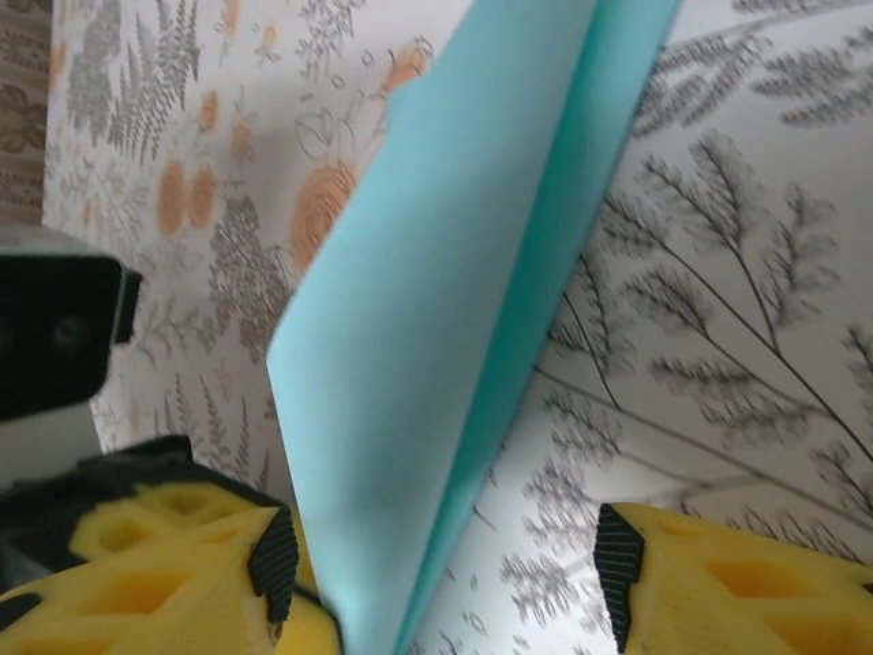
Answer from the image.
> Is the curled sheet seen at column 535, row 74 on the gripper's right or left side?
I'd say right.
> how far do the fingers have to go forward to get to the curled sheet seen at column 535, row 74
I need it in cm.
Looks like 4.3 centimeters.
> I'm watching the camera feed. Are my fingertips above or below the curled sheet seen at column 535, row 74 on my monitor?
The fingertips appear below the curled sheet seen at column 535, row 74 in the 2D image.
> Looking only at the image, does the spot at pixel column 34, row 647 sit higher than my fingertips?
No.
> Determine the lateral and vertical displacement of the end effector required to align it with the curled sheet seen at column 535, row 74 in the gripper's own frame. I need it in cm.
It's 1.7 centimeters right and 7.3 centimeters up in the gripper's frame.
